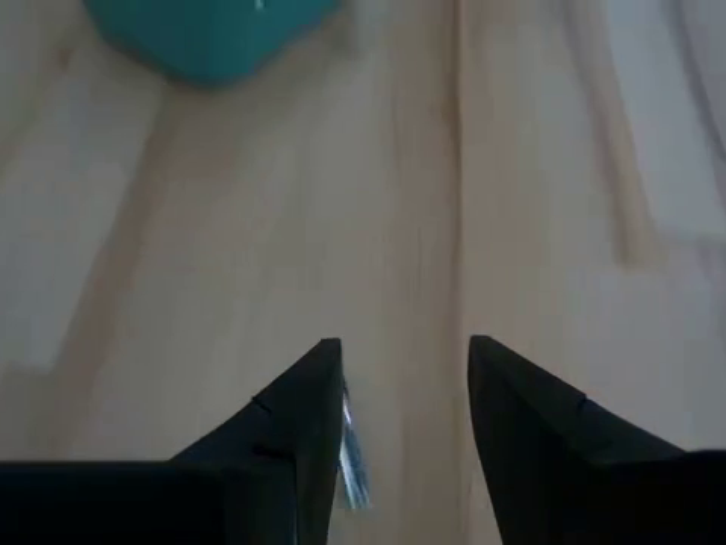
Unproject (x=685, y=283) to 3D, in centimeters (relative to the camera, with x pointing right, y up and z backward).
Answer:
(14.0, -0.5, -21.6)

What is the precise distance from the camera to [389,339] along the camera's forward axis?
0.180 m

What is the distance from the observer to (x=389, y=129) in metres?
0.229

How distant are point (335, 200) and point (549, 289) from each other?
95mm

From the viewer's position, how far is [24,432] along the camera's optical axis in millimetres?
145

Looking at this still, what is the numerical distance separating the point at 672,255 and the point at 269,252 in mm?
178

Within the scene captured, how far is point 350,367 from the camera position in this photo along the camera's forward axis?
17.3 cm

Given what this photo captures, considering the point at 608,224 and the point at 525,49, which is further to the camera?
the point at 525,49

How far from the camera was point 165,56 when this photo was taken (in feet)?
0.687

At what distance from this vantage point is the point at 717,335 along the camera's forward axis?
0.678ft

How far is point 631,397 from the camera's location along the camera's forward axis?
18.6cm

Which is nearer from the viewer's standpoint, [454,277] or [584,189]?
[454,277]

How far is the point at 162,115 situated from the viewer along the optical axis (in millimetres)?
210

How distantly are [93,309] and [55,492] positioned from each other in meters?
0.149

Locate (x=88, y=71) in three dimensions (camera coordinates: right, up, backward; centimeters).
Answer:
(-12.3, 8.9, -21.5)

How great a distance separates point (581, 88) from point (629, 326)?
0.138 metres

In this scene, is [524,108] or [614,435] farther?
[524,108]
